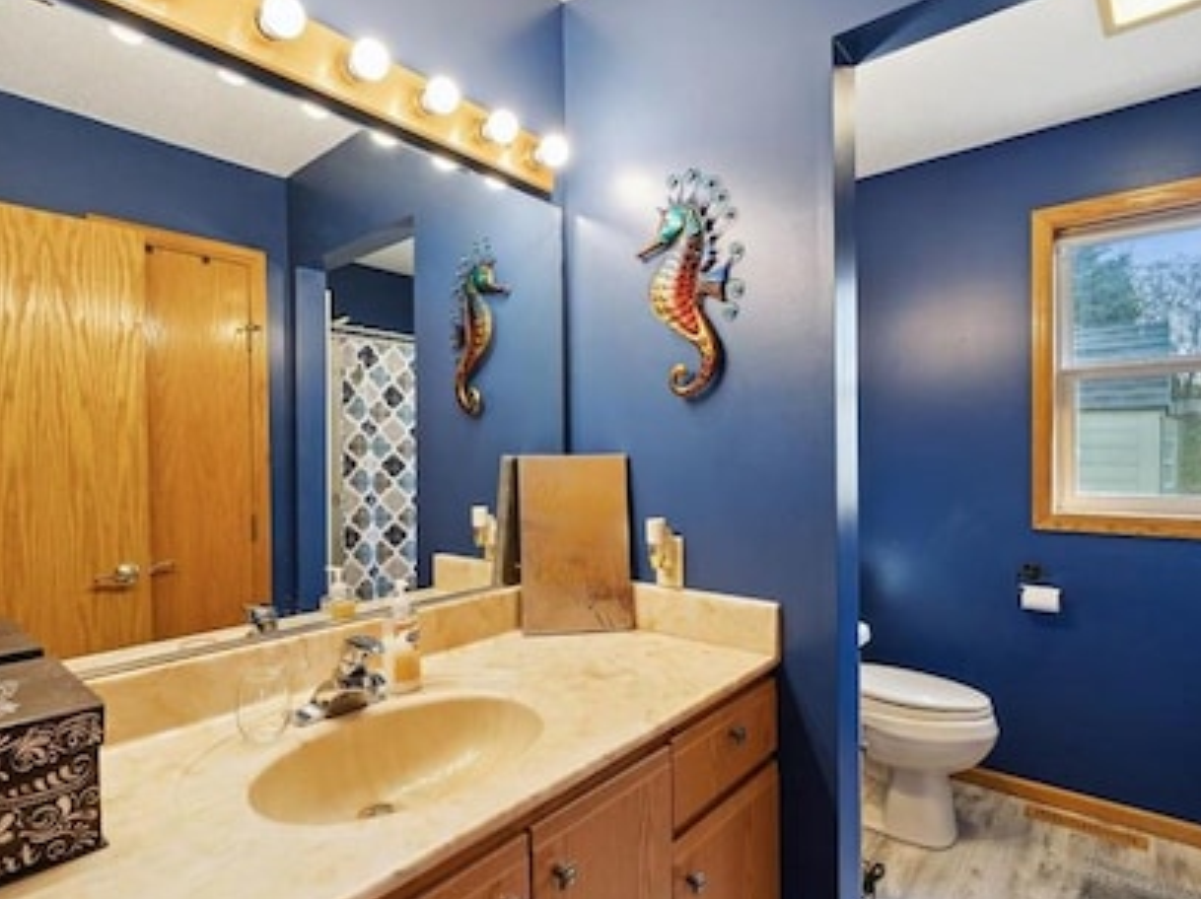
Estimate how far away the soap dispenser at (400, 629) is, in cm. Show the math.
Edges: (400, 578), (404, 694)
Real size ≈ 21.6 cm
Size in pixels = √((404 − 400)² + (694 − 578)²) = 116 px
Focal length ≈ 680 px
Depth = focal length × real size / size in pixels = 680 × 21.6 / 116 = 126.6 cm
